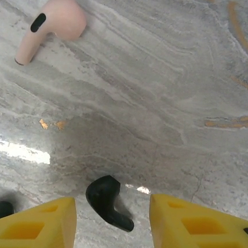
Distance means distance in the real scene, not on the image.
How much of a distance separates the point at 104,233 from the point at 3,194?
0.06m

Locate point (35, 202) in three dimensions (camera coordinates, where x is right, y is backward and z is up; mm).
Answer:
(-44, -110, -39)

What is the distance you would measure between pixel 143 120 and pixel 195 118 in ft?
0.08

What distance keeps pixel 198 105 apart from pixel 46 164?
7.5 centimetres

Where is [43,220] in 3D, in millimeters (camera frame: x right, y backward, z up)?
(-25, -70, -30)

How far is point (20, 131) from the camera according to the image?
101 mm

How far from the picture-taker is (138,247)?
11.9cm

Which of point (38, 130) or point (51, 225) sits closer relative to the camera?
point (51, 225)

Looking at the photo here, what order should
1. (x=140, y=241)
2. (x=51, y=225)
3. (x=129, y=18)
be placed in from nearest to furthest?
1. (x=51, y=225)
2. (x=129, y=18)
3. (x=140, y=241)

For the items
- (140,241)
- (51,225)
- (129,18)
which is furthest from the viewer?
(140,241)

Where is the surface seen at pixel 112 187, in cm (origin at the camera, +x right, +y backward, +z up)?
(-0.6, -10.3, -2.9)

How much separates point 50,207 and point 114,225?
40 millimetres

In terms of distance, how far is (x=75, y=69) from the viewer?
0.10 metres

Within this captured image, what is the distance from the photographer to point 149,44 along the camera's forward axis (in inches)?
3.72

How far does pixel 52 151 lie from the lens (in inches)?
4.09

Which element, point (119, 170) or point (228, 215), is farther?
point (119, 170)

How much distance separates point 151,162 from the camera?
0.354 feet

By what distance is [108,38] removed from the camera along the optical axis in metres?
0.09

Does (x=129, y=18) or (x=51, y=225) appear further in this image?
(x=129, y=18)

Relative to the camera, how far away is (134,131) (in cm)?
10.4

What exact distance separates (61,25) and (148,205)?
0.09 meters

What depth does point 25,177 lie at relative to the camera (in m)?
0.11
